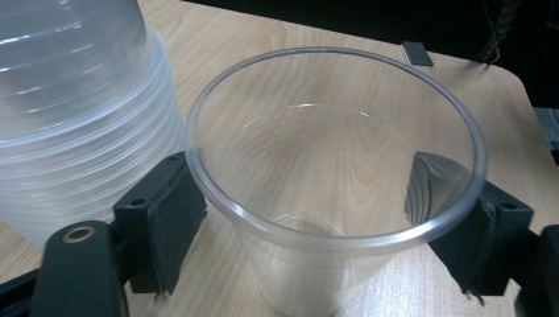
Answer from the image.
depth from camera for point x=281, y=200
~0.159 m
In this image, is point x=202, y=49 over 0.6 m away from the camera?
No
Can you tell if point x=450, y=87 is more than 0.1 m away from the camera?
Yes
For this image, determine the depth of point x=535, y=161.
~0.197 m
